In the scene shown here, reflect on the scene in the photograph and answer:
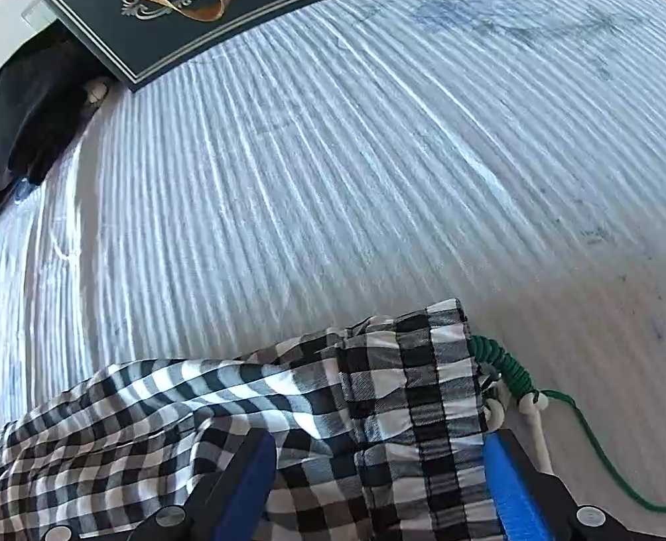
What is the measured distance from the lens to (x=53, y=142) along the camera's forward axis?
0.376 m

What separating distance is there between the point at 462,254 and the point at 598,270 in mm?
61

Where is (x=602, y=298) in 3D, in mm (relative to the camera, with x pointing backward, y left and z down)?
(-141, -110, 8)

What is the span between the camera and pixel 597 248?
151 millimetres

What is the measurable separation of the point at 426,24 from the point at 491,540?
30.6cm

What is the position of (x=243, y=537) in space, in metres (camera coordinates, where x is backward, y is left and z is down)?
(-0.078, 0.022, 0.060)

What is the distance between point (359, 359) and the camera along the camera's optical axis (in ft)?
0.414

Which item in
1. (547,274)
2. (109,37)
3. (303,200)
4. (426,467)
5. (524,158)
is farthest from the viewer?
(109,37)

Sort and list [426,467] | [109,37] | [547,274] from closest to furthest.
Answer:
[426,467]
[547,274]
[109,37]

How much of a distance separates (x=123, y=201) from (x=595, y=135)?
318 mm

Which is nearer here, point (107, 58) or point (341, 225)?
point (341, 225)

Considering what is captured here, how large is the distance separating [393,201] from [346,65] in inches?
5.03

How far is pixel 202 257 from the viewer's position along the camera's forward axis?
228 millimetres

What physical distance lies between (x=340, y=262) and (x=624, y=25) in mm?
271

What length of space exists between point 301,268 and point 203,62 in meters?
0.264

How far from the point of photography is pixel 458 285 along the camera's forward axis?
16.8 centimetres

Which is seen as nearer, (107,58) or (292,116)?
(292,116)

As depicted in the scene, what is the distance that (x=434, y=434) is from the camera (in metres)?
0.115

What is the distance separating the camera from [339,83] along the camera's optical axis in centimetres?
25.1

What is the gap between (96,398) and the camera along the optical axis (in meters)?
0.175

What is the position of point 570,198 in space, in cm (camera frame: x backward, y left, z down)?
(-16.5, -10.8, -3.7)

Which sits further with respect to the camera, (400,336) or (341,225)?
(341,225)

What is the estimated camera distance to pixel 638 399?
12.0 cm
